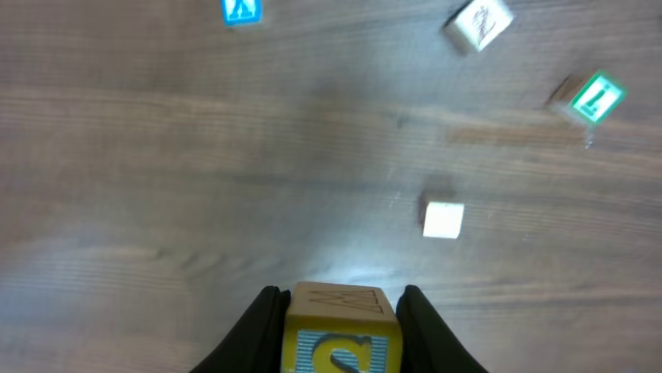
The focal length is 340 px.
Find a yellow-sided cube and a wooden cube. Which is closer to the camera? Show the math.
Yellow-sided cube: pixel (343, 335), depth ≈ 7.5 cm
Wooden cube: pixel (590, 94), depth ≈ 25.2 cm
Depths: 7.5 < 25.2
Closer to the camera: yellow-sided cube
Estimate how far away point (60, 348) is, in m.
0.412
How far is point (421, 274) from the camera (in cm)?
34.1
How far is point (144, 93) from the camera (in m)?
0.312
